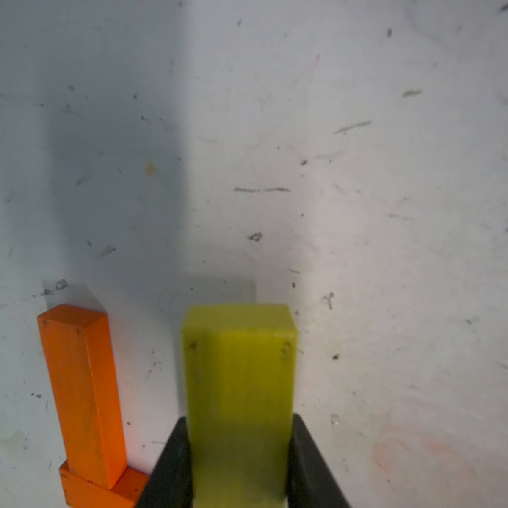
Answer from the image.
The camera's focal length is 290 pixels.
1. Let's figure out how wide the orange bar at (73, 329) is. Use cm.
Around 3.2 cm across.
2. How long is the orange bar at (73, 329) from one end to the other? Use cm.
close to 9.3 cm
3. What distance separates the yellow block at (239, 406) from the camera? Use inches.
The yellow block at (239, 406) sits about 3.0 in away.
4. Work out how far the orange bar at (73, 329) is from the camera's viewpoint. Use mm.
Close to 124 mm.
